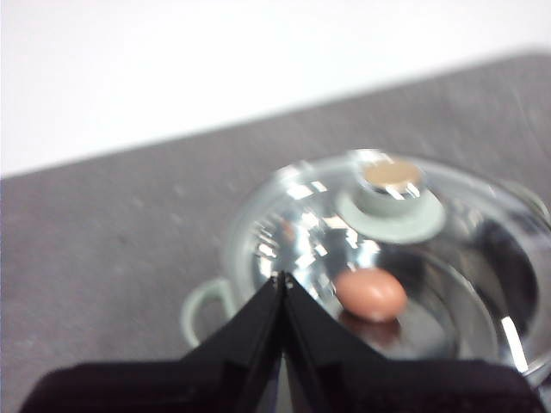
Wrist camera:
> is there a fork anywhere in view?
no, there's no fork.
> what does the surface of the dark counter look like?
it's dark grey with scattered lighter, blurry blotches.
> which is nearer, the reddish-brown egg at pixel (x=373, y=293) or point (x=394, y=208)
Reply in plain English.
Closer: point (x=394, y=208)
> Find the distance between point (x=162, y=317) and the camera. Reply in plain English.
Maybe 42.5 centimetres.
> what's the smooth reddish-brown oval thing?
it looks like an egg.
